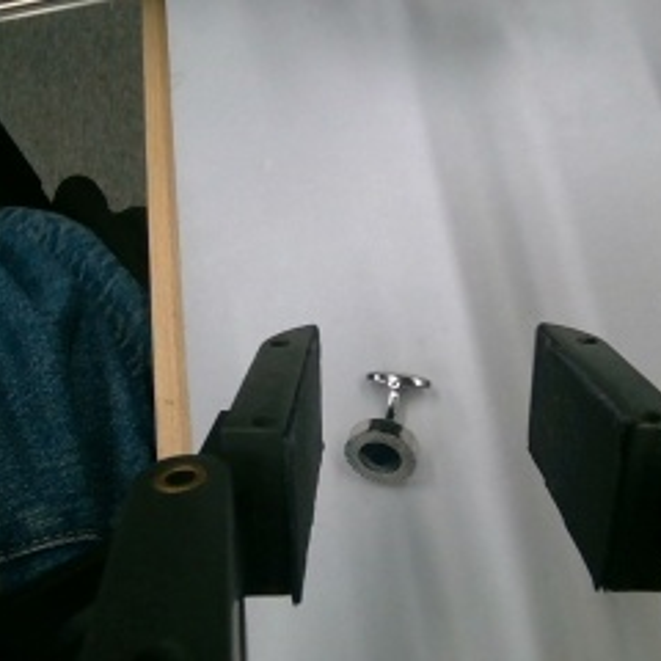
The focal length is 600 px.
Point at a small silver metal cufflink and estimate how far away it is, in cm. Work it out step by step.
Pixel: (384, 444)
Edges: (376, 481), (393, 375)
Span in the image = √((393 - 376)² + (481 - 375)²) = 107 px
Actual span ≈ 2.8 cm
Distance from the camera = focal length × actual span / span in the image = 600 × 2.8 / 107 = 15.7 cm
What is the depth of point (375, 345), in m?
0.166
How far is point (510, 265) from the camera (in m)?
0.170
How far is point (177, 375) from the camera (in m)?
0.177
